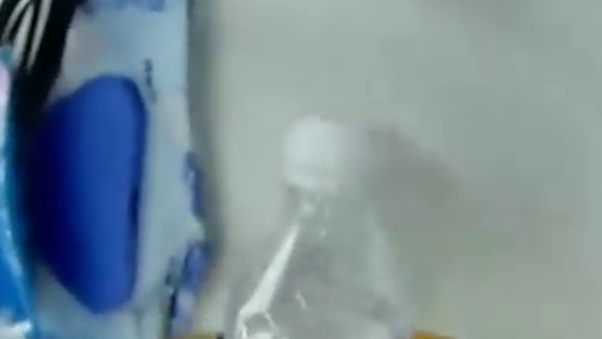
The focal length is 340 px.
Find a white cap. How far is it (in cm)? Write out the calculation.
Pixel: (327, 155)
Edge pixels: (285, 146), (368, 168)
Size in pixels = √((368 − 285)² + (168 − 146)²) = 86 px
Actual size ≈ 3.1 cm
Distance from the camera = focal length × actual size ÷ size in pixels = 340 × 3.1 ÷ 86 = 12.3 cm
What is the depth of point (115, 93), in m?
0.122
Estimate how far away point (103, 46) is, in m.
0.122
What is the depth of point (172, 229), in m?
0.127
